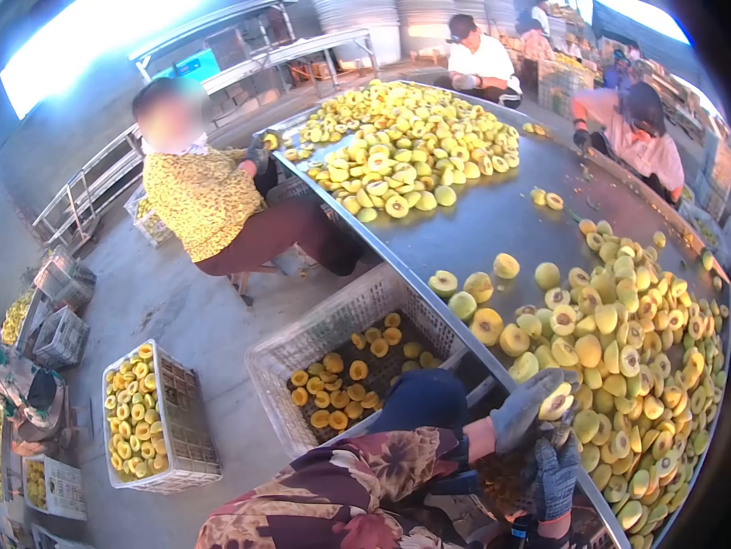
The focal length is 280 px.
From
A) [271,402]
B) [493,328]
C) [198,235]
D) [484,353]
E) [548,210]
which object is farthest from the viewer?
[198,235]

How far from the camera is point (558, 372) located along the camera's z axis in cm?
29.8

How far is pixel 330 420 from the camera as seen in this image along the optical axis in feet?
2.586

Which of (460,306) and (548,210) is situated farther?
(548,210)

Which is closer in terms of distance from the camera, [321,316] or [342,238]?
[321,316]

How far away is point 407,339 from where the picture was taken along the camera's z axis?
94.1 cm

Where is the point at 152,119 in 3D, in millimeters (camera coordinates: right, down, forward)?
(-608, -469, 555)

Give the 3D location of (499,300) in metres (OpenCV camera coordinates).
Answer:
(0.295, 0.055, 0.564)

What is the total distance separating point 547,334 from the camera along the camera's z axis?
0.482 m

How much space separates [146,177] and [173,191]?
0.123 metres

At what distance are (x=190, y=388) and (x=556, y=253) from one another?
4.237ft

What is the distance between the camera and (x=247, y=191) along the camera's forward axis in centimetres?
79.0

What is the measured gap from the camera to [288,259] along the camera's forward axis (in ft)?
4.158

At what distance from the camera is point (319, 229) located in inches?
34.55

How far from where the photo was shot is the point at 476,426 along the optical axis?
12.53 inches

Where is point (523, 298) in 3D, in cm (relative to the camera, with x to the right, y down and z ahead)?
(35.8, 5.2, 55.8)

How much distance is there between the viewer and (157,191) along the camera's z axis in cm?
63.8

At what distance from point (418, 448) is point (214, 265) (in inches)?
35.14

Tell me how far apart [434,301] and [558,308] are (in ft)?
0.873

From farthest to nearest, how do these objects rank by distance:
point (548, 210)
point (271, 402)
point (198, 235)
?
point (198, 235) → point (548, 210) → point (271, 402)

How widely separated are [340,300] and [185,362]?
0.805m

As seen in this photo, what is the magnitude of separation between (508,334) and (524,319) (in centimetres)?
6.3

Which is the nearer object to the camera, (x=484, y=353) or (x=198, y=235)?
(x=484, y=353)
